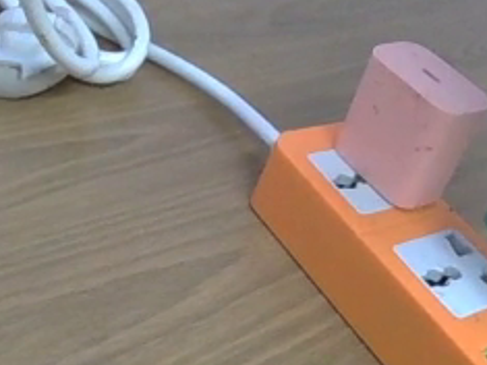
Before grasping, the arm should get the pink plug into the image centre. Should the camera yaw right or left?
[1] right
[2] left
1

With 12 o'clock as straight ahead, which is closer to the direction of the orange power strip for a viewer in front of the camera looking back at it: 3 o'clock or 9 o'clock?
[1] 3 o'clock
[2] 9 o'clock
2

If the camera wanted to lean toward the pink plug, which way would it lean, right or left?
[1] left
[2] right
2

